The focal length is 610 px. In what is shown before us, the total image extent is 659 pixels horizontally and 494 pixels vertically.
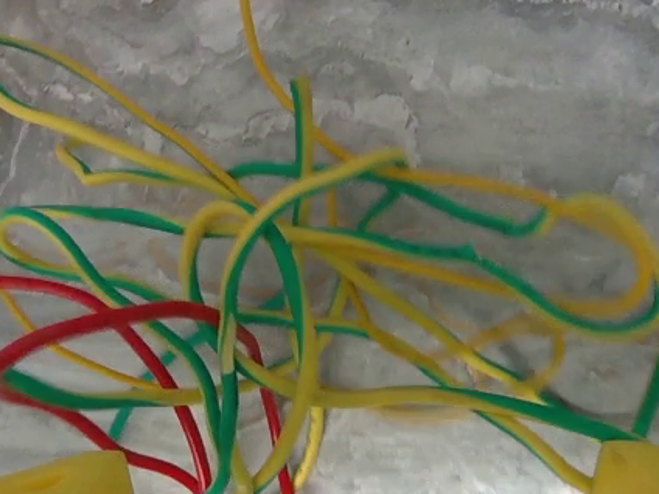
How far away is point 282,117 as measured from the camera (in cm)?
13.8

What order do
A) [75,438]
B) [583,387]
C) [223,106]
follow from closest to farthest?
1. [583,387]
2. [223,106]
3. [75,438]

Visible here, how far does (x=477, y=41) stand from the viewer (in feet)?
0.390

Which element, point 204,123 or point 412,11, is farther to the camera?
point 204,123

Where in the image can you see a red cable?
(90, 327)

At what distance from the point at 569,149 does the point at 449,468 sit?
0.071 metres

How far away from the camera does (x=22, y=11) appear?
16.6 cm

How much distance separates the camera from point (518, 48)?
0.116 meters

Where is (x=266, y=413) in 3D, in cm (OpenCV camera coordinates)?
(-1.5, 4.0, 14.6)

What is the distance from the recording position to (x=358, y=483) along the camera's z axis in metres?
0.138

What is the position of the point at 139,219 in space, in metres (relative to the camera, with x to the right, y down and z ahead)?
(-0.048, -0.007, 0.156)

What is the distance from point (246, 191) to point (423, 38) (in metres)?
0.053

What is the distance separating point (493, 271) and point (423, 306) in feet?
0.055

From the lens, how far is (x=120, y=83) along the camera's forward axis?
155mm

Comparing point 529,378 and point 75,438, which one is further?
point 75,438

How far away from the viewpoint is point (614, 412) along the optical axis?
0.114 meters

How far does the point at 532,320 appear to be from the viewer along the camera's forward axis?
119 millimetres

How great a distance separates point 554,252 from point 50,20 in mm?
140
